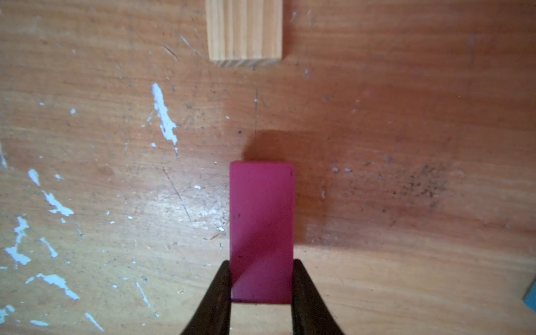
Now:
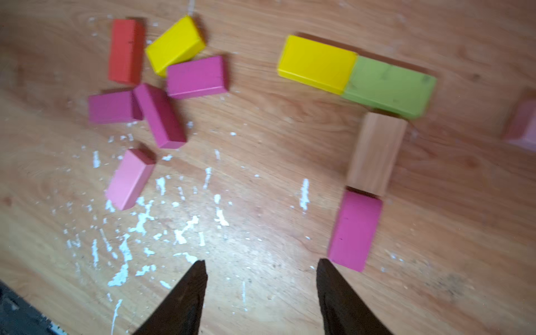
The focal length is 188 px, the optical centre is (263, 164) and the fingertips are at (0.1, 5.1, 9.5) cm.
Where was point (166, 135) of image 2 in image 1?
out of view
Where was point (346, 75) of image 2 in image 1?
out of view
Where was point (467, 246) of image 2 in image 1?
[446, 106]
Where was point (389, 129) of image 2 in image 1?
out of view
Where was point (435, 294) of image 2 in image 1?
[408, 203]
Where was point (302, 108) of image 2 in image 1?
out of view
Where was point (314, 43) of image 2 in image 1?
out of view
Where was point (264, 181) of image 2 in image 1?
[89, 117]
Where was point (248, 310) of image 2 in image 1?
[160, 314]
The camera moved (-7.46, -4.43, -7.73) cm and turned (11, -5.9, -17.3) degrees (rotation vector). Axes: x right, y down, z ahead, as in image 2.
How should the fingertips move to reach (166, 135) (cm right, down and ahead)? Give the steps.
In image 1: out of view, so can't triangulate
Depth by eye ~ 18.3 cm
Right of the camera ~ -9.4 cm
Down from the camera ~ -2.6 cm
From the fingertips = (right, down, depth) - fingertips = (-9.4, -2.6, 18.3) - (0.1, 5.1, 9.5) = (-9.5, -7.7, 8.8) cm
Between the fingers? no
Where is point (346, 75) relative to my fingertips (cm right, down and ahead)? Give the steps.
In image 1: out of view, so can't triangulate
Depth by eye ~ 15.7 cm
Right of the camera ~ 6.9 cm
Down from the camera ~ -6.9 cm
From the fingertips = (right, down, depth) - fingertips = (6.9, -6.9, 15.7) - (0.1, 5.1, 9.5) = (6.8, -12.0, 6.2) cm
Between the fingers? no
